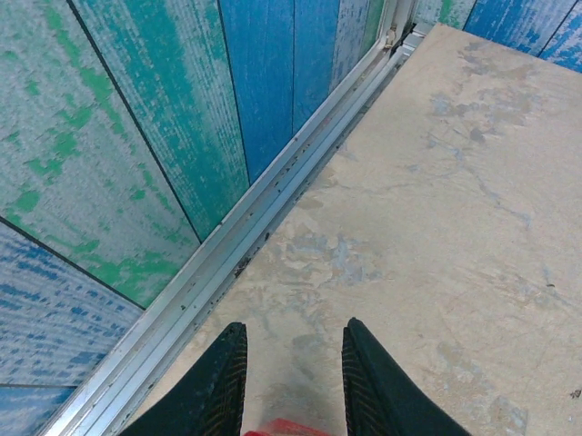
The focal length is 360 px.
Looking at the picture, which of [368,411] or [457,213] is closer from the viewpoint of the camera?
[368,411]

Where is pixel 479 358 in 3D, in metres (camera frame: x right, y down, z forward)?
(0.139, 0.104, 0.261)

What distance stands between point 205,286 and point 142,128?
153 mm

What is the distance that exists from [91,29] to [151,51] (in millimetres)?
36

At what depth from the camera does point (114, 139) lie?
0.192 metres

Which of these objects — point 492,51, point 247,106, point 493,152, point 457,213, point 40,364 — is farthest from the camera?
point 492,51

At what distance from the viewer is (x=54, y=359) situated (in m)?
0.244

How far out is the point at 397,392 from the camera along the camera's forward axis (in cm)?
6.1

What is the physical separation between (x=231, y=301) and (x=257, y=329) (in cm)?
3.1

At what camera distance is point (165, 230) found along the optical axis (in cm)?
28.4

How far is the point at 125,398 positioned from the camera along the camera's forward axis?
0.890ft

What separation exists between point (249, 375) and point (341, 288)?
0.096 metres

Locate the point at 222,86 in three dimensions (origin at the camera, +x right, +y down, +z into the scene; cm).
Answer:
(-5.0, -9.4, 25.2)

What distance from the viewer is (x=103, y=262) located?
238 mm

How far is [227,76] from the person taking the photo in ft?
0.825

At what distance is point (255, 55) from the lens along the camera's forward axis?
0.269 meters

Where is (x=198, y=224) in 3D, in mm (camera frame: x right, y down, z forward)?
(-87, 6, 329)

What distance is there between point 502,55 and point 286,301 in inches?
15.01

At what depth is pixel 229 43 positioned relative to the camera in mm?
234

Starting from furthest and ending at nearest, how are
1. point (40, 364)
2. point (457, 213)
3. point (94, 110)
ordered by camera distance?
1. point (457, 213)
2. point (40, 364)
3. point (94, 110)

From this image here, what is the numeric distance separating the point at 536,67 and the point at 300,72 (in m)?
0.279

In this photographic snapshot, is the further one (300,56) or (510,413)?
(300,56)

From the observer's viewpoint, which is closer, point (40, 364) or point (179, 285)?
point (40, 364)
